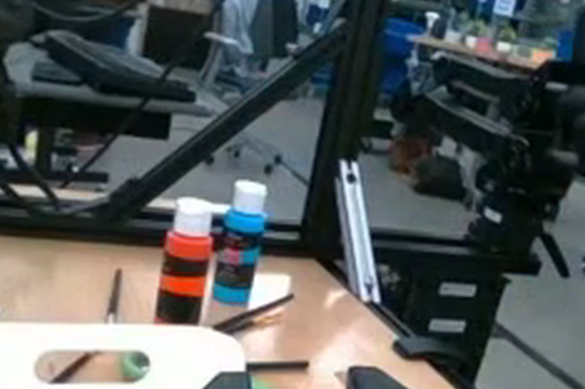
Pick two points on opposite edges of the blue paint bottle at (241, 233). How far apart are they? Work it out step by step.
Real size ≈ 10.2 cm
Endpoints: (228, 302), (252, 182)
Size in pixels = √((252 − 228)² + (302 − 182)²) = 122 px
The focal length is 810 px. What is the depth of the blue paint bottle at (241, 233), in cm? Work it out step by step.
Depth = focal length × real size ÷ size in pixels = 810 × 10.2 ÷ 122 = 67.7 cm
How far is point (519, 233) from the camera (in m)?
0.897
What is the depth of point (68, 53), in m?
1.338
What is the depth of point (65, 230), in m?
0.761
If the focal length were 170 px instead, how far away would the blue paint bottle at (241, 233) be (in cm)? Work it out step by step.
Depth = focal length × real size ÷ size in pixels = 170 × 10.2 ÷ 122 = 14.2 cm
